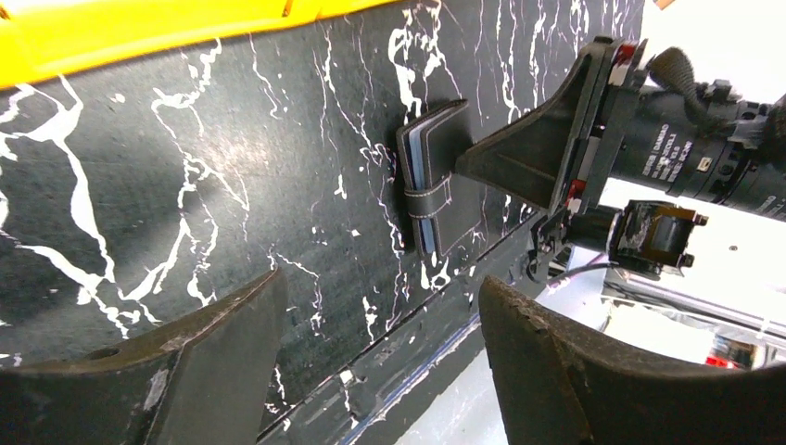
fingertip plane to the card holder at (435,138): 14.2cm.
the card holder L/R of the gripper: Right.
